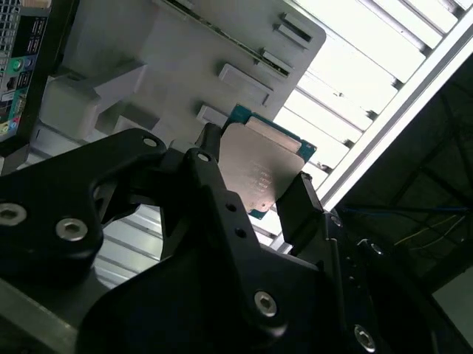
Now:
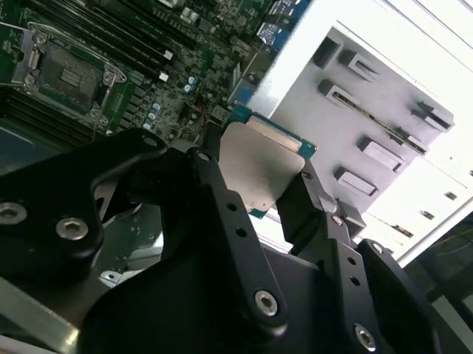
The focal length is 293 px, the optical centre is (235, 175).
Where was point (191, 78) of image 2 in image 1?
out of view
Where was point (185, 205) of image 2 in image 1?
on the gripper
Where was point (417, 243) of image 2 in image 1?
hidden
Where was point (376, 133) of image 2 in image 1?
[235, 56]
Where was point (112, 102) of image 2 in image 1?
out of view
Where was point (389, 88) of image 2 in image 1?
out of view
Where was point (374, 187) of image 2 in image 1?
hidden
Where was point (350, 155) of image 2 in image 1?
[210, 86]
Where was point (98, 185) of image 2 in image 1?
on the gripper
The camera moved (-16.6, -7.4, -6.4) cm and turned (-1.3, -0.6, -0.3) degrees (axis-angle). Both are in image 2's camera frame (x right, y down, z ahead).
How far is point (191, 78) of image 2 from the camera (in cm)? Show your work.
Match in image 1: out of view, so can't triangulate
Depth ≈ 30.3 cm
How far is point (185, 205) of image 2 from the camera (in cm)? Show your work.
Match in image 1: it moves with the camera, so can't triangulate
Depth ≈ 10.1 cm
